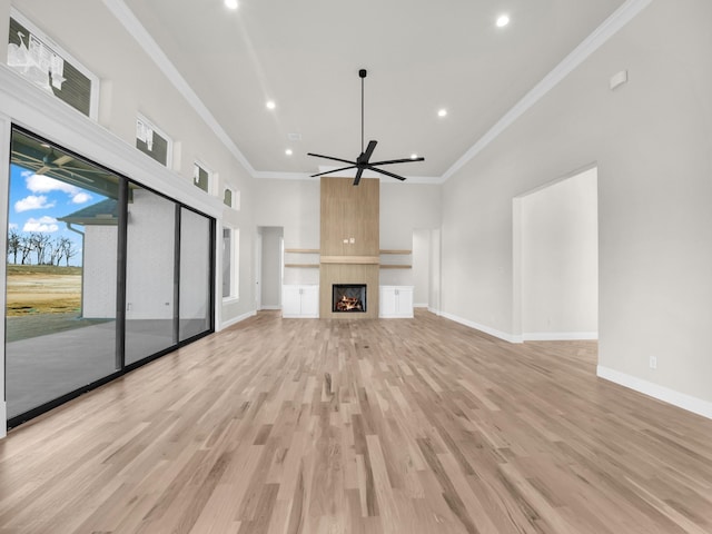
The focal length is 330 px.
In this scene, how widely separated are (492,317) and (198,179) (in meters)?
5.38

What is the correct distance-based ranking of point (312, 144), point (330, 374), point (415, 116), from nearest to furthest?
1. point (330, 374)
2. point (415, 116)
3. point (312, 144)

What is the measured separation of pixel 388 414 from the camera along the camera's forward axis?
7.68 ft

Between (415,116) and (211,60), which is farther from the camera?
(415,116)

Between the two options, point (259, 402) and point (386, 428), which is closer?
point (386, 428)

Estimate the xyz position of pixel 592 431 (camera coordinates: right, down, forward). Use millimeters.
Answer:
(1534, 1065, 2121)

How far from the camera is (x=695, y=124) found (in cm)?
247

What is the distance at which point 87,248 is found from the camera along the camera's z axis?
298 centimetres

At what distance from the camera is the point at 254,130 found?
5.76m

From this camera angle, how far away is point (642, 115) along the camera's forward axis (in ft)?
9.43

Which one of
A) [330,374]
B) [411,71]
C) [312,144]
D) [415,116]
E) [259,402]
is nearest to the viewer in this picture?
[259,402]

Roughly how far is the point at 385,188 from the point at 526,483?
7525 millimetres

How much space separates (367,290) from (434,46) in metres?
5.10

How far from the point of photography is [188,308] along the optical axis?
16.0ft

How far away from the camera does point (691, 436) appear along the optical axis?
6.72 feet

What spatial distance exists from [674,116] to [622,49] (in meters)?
0.94

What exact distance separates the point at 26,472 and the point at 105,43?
3.27 metres

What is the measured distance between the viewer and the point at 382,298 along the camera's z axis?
7.88 m

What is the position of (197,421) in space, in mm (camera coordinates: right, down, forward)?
(-1079, 1048, 2225)

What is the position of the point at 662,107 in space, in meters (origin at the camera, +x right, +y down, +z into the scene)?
(2.53, -1.32, 2.70)

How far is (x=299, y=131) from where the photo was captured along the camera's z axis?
227 inches

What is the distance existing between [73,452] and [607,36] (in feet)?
17.6

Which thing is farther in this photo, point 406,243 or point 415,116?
point 406,243
